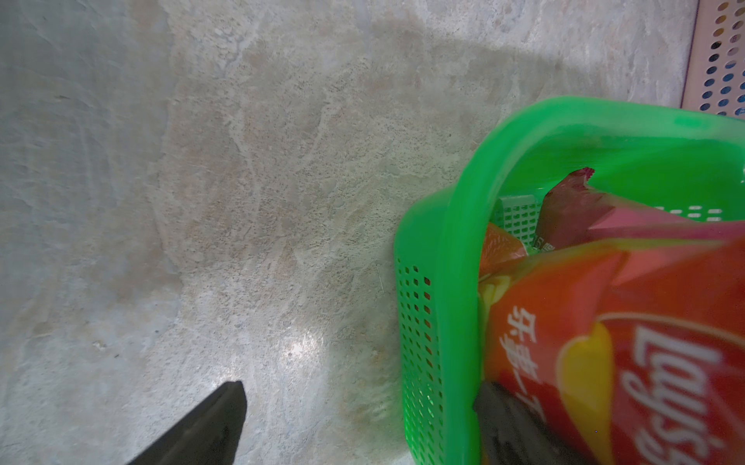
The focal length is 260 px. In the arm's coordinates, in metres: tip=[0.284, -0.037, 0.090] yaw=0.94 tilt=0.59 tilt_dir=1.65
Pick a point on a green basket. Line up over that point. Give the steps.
Green basket: at (666, 157)
Going straight down, the gripper lands at: (306, 316)
Error right in the picture: about 0.211 m
Error up in the picture: about 0.094 m
Picture right, in the arm's axes = (cos(yaw), sin(yaw)) = (cos(0.94), sin(0.94)) = (0.590, 0.808)
Picture up, in the arm's axes = (-sin(yaw), cos(yaw)) = (-0.808, 0.590)
Move = error right * picture right + error up * picture up = 0.211 * (0.590, 0.808) + 0.094 * (-0.808, 0.590) = (0.049, 0.226) m
Goal = tip + move = (0.284, -0.037) + (0.049, 0.226) = (0.333, 0.189) m
Length of the move = sqrt(0.049^2 + 0.226^2) = 0.231 m
Lined up already (within 0.02 m)? 0.231 >= 0.02, so no
